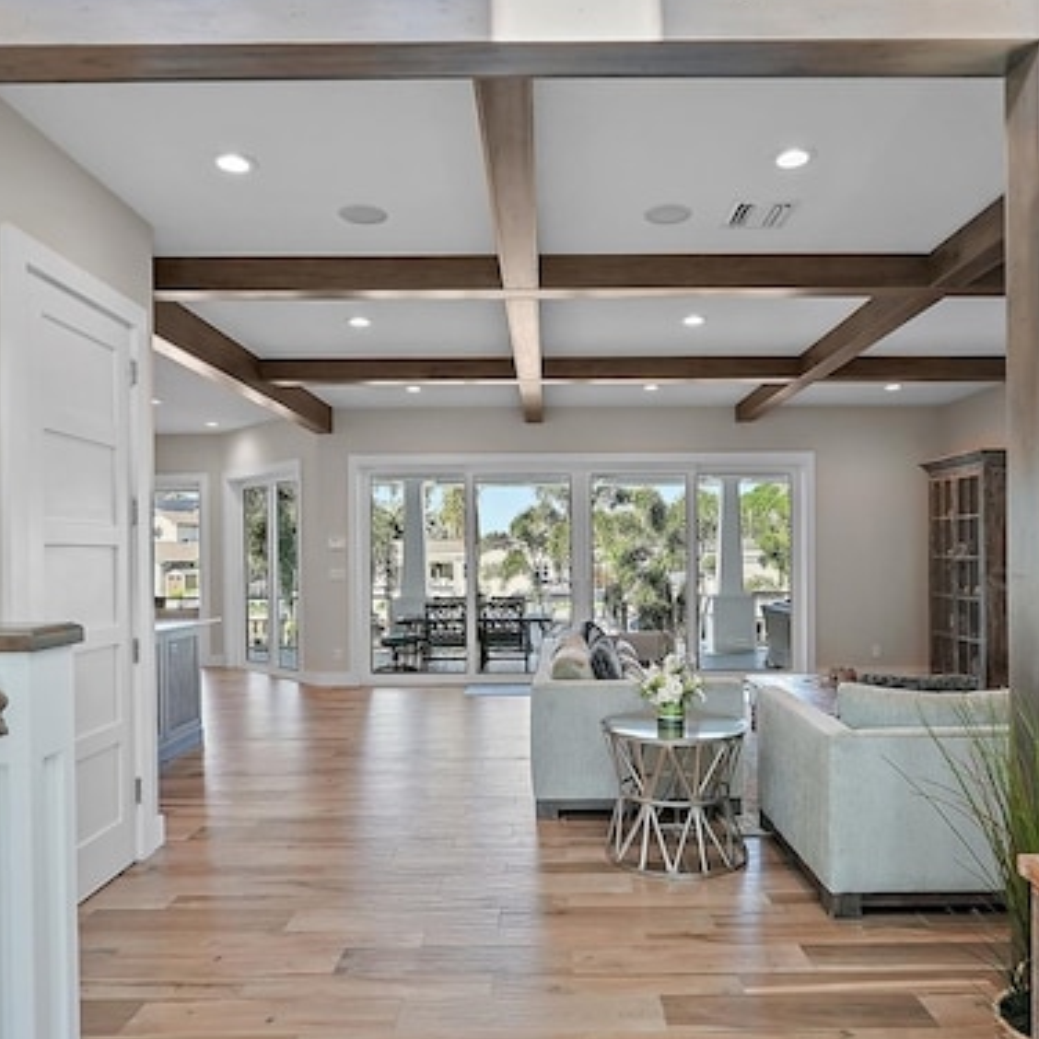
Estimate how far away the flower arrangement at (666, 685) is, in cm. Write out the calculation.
Edges: (649, 664), (680, 716)
Actual size ≈ 24.2 cm
Size in the image = sqrt((680 - 649)^2 + (716 - 664)^2) = 61 px
Focal length ≈ 930 px
Distance from the camera = focal length * actual size / size in the image = 930 * 24.2 / 61 = 369.0 cm
